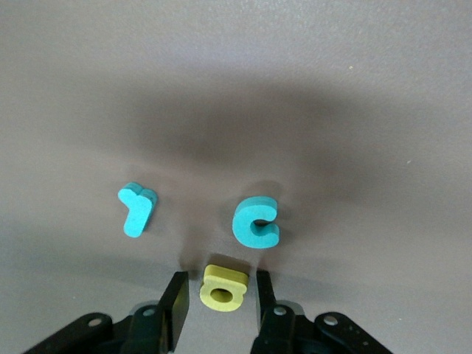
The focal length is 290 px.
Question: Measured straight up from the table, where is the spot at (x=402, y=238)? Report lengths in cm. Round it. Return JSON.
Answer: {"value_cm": 0}

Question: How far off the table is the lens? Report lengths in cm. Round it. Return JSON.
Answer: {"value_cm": 12}

